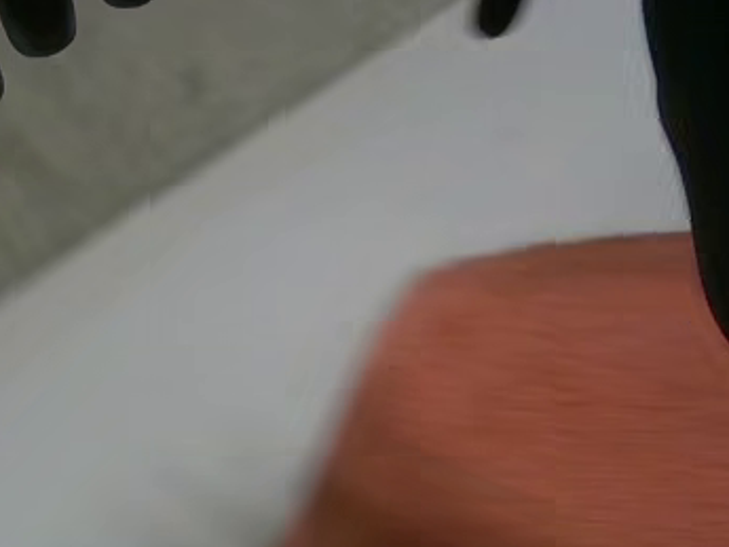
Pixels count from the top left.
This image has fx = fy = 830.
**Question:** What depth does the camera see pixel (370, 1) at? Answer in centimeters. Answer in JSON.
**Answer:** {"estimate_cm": 86.7}

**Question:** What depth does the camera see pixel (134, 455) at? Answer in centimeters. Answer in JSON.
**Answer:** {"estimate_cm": 35.1}

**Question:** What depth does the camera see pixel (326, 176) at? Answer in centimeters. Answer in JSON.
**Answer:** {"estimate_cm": 58.0}

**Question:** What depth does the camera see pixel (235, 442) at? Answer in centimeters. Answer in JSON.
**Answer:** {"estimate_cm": 33.1}

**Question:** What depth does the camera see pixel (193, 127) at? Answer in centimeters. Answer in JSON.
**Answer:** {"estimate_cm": 75.3}

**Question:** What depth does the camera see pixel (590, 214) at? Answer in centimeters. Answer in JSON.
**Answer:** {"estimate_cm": 38.5}

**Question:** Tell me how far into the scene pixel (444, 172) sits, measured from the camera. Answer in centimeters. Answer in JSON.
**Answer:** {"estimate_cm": 49.7}

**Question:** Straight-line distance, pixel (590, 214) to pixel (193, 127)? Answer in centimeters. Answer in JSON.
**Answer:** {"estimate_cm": 46.2}

